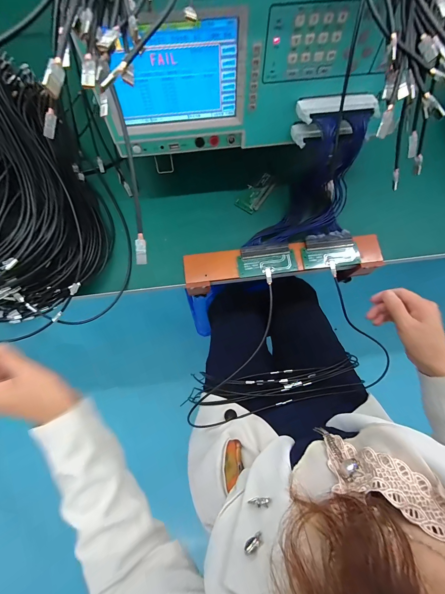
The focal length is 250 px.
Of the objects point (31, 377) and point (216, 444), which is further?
point (216, 444)

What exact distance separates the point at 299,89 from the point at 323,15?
0.224ft

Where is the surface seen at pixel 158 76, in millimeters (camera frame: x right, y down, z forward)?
(-76, -260, 289)

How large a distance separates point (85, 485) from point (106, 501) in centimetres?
3.2

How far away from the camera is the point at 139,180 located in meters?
0.444

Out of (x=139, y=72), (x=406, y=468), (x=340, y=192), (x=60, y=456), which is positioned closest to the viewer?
(x=406, y=468)

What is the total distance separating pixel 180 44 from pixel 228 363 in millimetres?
506

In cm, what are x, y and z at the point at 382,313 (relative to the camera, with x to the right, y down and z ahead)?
(26.3, 2.8, 40.4)

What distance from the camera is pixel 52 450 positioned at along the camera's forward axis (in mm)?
254

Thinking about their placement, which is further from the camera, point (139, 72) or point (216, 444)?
point (216, 444)

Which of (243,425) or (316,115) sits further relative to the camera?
(243,425)

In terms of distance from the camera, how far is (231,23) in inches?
10.29

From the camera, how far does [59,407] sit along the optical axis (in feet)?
0.884

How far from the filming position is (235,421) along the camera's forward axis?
446mm

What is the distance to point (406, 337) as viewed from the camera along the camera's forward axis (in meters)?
0.348

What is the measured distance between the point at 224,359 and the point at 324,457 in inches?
12.21

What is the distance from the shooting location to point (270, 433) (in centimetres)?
42.2

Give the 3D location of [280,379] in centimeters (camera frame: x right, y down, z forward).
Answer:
(11.3, 16.1, 48.0)

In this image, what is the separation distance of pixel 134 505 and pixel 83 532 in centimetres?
5.3

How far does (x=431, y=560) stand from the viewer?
16.7 cm

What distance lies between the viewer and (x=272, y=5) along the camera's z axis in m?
0.248

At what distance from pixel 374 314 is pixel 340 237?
0.139 meters

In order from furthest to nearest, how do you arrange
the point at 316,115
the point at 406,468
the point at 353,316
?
the point at 353,316, the point at 316,115, the point at 406,468
